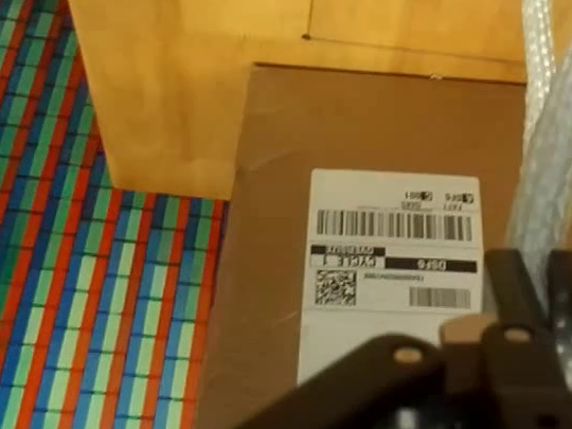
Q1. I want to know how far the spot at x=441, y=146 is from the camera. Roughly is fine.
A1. About 48 centimeters

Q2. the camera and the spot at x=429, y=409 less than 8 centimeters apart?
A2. No

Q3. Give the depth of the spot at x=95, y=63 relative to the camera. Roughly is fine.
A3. About 54 centimeters

